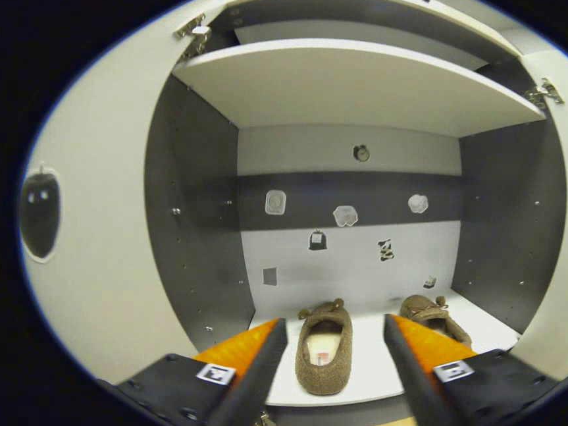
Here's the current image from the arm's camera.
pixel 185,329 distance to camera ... 7.0 in.
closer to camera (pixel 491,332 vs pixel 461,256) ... Pixel 491,332.
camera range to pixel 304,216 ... 16.4 in.
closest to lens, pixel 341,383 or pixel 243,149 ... Pixel 341,383.
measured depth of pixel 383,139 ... 15.2 in.
